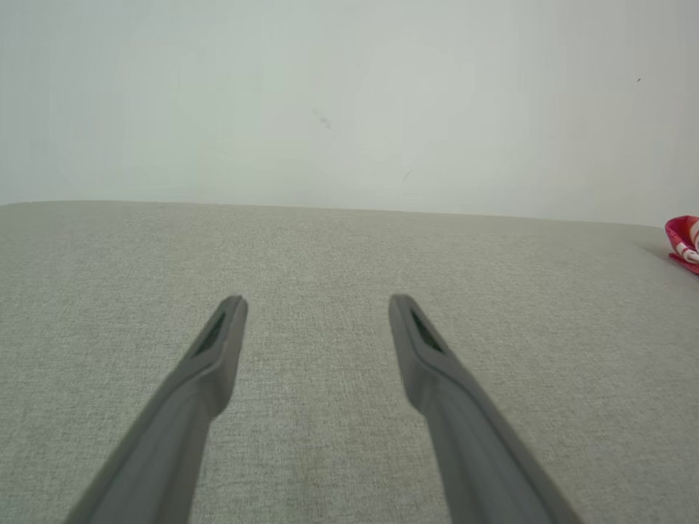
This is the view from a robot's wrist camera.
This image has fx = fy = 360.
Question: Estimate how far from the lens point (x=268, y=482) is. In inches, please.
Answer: Point (x=268, y=482) sits about 6.4 in away.

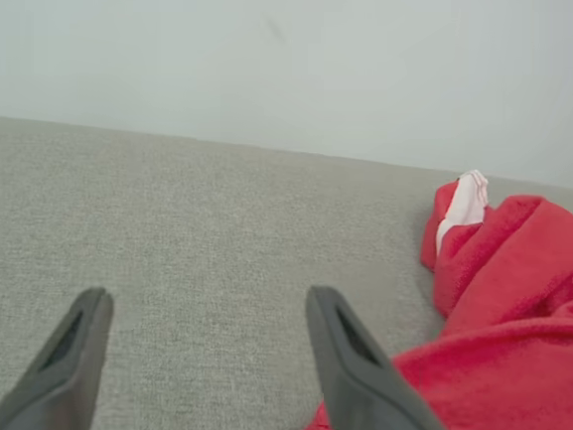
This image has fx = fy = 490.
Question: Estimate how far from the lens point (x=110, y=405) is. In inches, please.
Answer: Point (x=110, y=405) sits about 7.2 in away.

